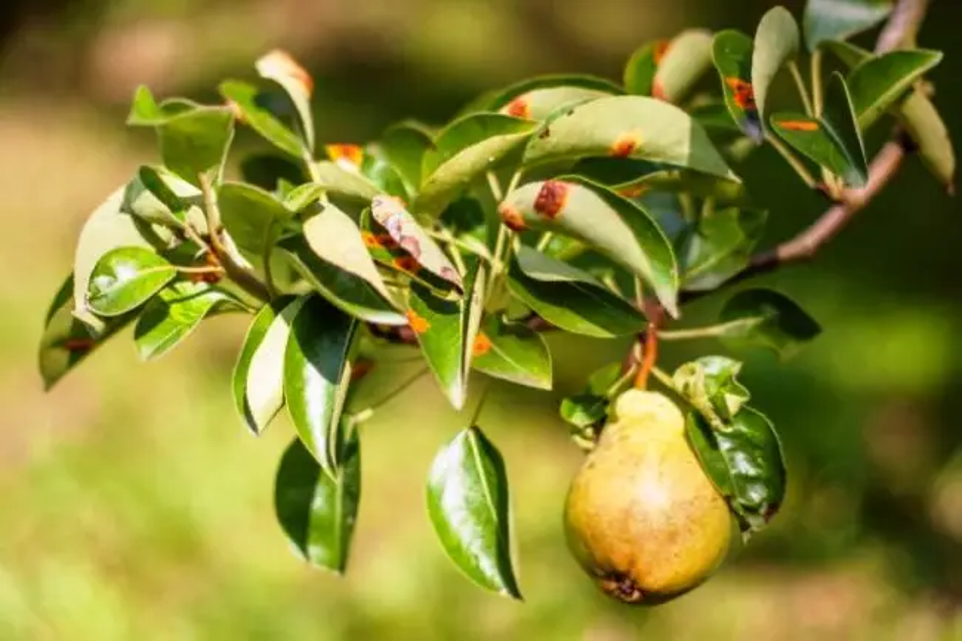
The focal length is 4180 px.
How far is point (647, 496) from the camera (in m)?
1.506
